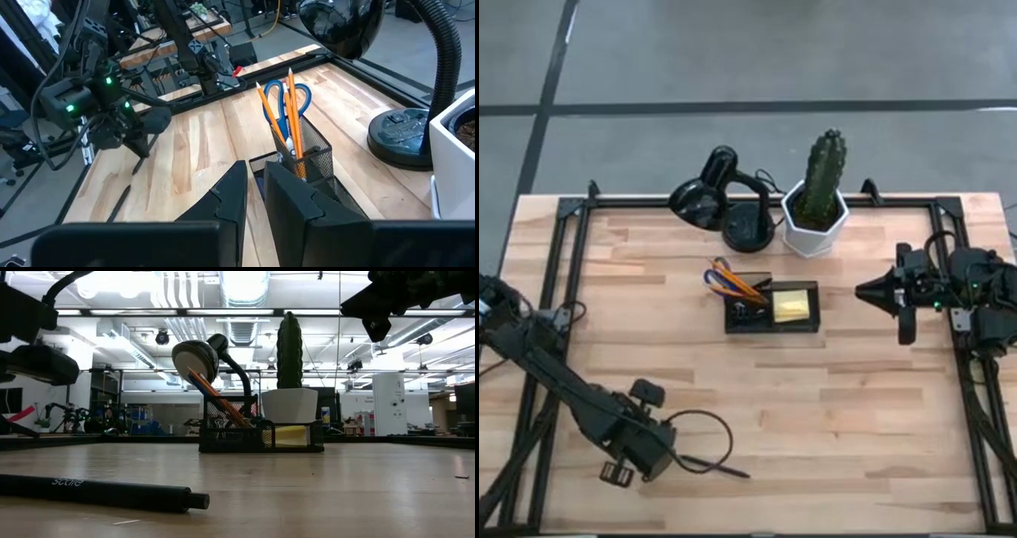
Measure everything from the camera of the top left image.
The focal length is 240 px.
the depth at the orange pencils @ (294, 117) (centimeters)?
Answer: 35.5 centimeters
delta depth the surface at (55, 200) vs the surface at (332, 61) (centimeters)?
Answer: 126.7 centimeters
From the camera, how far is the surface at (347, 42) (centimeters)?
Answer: 34.6 centimeters
